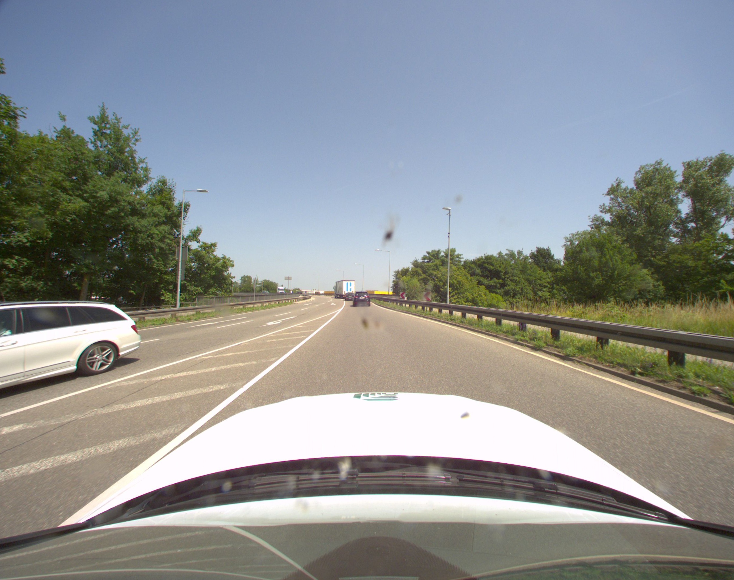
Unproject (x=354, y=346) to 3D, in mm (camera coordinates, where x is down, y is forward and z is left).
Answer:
(1598, 7645, 484)

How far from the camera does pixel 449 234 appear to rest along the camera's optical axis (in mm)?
22421

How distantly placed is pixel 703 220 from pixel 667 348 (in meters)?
55.8

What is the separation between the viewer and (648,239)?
41.3 meters

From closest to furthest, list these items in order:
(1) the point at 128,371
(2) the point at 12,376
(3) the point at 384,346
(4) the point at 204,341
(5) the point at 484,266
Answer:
(2) the point at 12,376 < (1) the point at 128,371 < (3) the point at 384,346 < (4) the point at 204,341 < (5) the point at 484,266

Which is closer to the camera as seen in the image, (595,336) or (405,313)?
(595,336)

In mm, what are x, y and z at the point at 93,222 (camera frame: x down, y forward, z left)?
(-3138, 13292, 13485)

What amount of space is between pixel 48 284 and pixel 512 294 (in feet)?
145

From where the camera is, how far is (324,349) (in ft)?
23.7

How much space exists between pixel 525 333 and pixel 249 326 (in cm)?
1129

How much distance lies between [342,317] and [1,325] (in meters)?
13.0

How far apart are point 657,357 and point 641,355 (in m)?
0.22

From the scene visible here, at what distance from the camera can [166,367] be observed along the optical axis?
5794 millimetres

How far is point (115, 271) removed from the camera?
17491 mm

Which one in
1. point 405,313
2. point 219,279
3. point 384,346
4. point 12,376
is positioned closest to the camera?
point 12,376

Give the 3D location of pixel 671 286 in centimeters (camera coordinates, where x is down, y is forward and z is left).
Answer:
(-22, 3667, -4003)

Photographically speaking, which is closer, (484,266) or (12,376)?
(12,376)

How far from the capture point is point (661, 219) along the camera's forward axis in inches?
1573

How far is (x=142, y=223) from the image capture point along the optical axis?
14.3 m

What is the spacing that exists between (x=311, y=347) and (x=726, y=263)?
149 feet

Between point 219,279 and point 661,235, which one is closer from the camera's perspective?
point 219,279

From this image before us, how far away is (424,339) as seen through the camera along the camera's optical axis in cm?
846

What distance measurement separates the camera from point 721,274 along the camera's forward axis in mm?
31330
